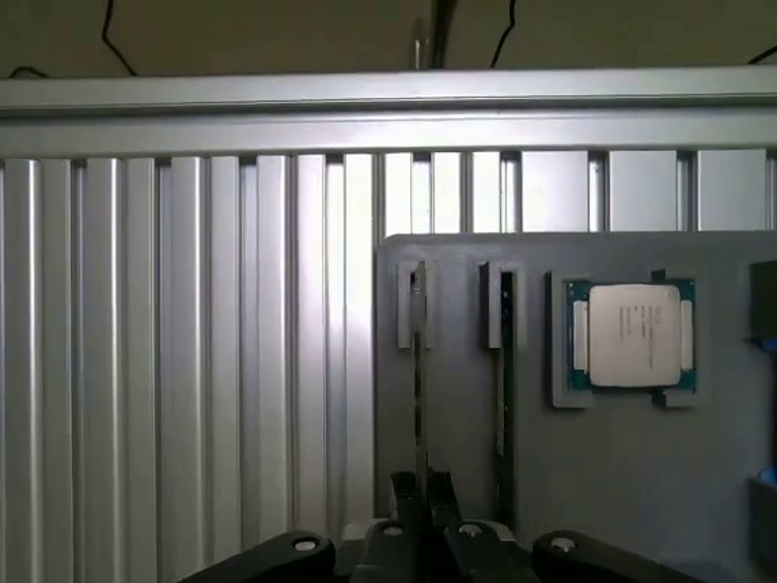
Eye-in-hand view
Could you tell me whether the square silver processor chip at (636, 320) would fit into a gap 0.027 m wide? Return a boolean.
False
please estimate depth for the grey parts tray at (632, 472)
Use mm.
232
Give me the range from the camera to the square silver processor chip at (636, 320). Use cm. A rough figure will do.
22
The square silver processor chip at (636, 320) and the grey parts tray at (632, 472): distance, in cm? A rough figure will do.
7
